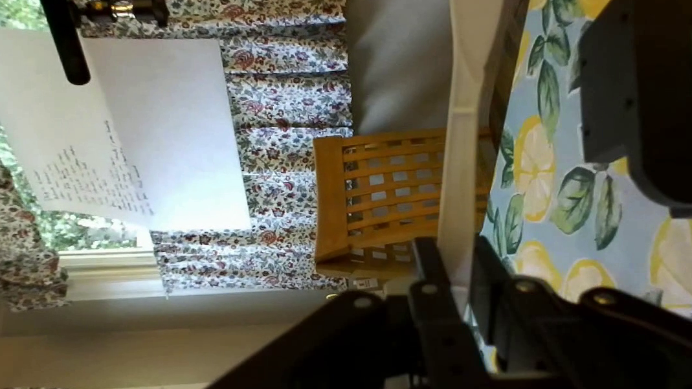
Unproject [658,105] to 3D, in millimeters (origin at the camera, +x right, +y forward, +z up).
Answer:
(109, 162, 31)

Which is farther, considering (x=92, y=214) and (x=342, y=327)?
(x=92, y=214)

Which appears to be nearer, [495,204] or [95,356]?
[495,204]

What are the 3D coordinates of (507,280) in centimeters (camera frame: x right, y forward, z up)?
(4.5, 13.0, -2.4)

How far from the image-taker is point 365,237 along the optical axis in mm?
1109

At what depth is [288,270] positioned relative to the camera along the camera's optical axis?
163.8 cm

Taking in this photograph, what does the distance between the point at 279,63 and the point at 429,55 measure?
0.426m

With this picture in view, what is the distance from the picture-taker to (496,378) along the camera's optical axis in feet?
0.290

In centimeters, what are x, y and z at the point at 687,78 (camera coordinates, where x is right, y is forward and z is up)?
(12.0, 16.3, 4.1)

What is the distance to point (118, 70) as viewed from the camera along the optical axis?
1287 mm

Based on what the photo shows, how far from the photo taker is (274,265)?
1627 millimetres

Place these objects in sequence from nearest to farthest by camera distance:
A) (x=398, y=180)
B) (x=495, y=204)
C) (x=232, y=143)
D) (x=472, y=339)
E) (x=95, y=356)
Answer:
(x=472, y=339) → (x=495, y=204) → (x=398, y=180) → (x=232, y=143) → (x=95, y=356)

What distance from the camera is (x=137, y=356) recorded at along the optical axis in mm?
1684

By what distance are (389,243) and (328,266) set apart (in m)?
0.167

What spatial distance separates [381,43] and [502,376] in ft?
4.444

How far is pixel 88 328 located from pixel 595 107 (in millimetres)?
1951

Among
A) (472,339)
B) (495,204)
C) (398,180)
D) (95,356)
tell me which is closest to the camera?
(472,339)

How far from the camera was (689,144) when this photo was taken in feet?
0.526

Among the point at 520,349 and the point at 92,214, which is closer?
the point at 520,349

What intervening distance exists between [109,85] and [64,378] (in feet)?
3.276

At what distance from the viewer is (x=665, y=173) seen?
0.529ft

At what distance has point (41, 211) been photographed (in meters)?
1.558

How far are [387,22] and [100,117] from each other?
84.4cm
